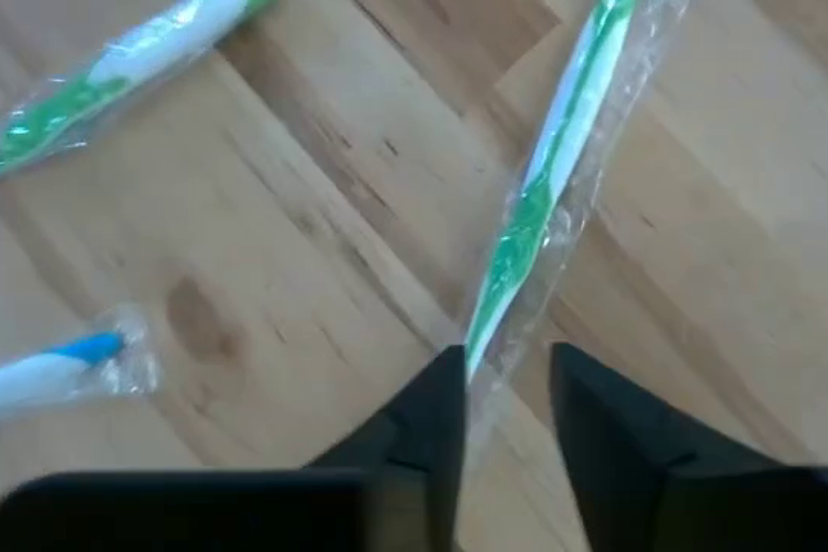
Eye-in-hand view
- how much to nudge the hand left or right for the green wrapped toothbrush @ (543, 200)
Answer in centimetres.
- 1.2 cm right
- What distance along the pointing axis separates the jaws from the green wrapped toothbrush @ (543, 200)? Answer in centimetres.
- 5.0 cm
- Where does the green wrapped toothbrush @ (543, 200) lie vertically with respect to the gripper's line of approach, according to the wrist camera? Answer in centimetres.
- 2.5 cm up
